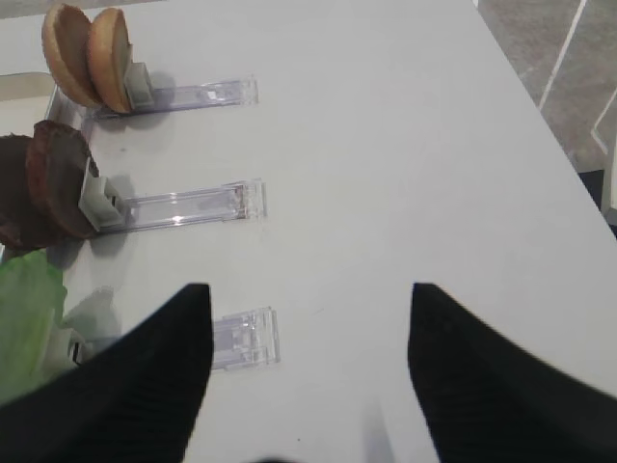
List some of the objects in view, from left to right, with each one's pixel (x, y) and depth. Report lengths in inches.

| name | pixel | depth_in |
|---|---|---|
| green toy lettuce | [33, 293] | 11.5 |
| toy burger bun | [66, 29] | 16.1 |
| toy burger bun | [108, 53] | 16.2 |
| clear plastic rail | [239, 92] | 19.7 |
| clear plastic rail | [241, 200] | 16.3 |
| clear plastic rail | [250, 339] | 13.2 |

